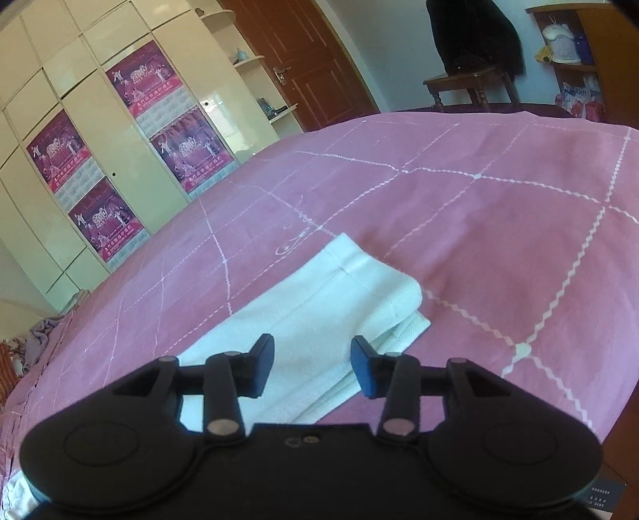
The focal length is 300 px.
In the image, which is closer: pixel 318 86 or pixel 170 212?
pixel 170 212

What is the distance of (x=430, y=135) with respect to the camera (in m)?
0.399

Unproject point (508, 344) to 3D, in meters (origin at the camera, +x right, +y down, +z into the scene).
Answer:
(0.104, 0.038, 0.133)

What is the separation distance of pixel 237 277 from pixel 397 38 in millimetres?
2432

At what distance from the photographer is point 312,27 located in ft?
6.697

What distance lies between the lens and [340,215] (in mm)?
352

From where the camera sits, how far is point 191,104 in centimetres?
157.1

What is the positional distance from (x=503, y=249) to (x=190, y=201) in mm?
1931

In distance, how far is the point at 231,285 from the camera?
37.6 cm

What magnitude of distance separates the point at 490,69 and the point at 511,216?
1595 mm

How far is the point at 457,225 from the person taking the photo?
8.74 inches

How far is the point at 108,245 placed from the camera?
5.347 feet

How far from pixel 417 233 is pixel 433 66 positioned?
2264 millimetres

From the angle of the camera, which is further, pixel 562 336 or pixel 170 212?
pixel 170 212

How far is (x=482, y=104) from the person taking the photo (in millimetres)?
1221

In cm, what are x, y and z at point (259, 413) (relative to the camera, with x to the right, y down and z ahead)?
(-3.7, 9.1, 17.6)

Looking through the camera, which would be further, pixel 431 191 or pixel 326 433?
pixel 431 191

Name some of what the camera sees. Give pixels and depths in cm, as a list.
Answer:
- wooden stool (467,86): 119.9 cm
- brown door (304,59): 215.2 cm
